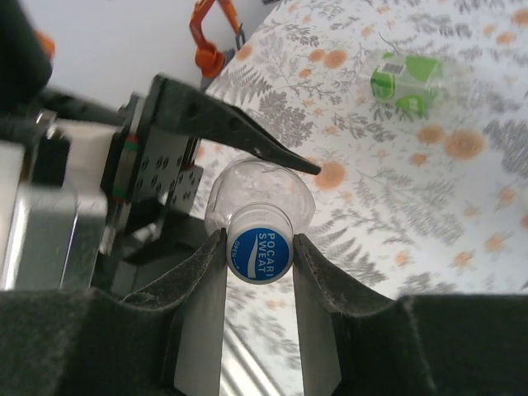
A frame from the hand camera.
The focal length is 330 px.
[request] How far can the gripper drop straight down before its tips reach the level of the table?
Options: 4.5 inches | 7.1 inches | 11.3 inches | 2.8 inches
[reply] 11.3 inches
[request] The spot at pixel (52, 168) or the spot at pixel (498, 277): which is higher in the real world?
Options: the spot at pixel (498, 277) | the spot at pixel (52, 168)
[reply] the spot at pixel (52, 168)
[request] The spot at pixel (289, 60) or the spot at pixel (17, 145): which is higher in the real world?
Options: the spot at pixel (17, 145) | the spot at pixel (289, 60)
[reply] the spot at pixel (17, 145)
